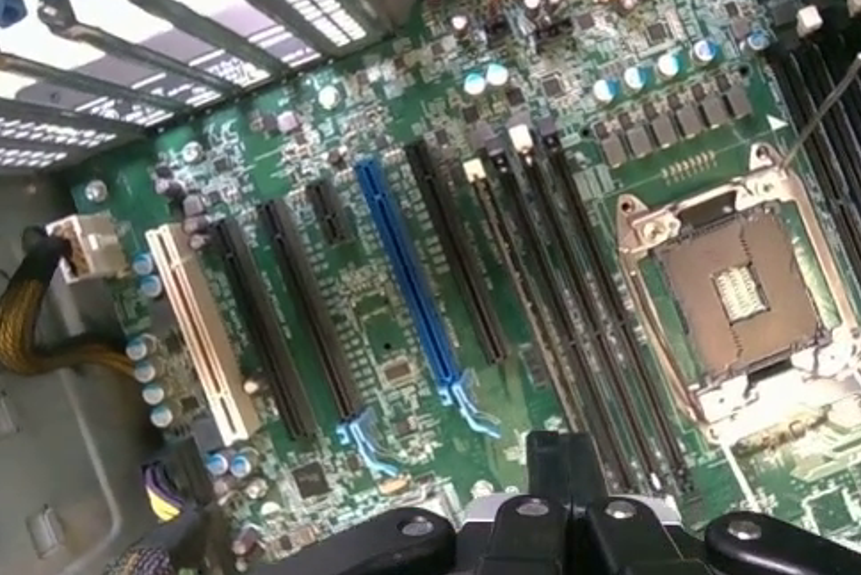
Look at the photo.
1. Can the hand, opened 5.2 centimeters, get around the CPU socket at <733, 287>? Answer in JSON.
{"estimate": false}
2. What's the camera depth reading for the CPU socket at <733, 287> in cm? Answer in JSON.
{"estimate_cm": 27.4}
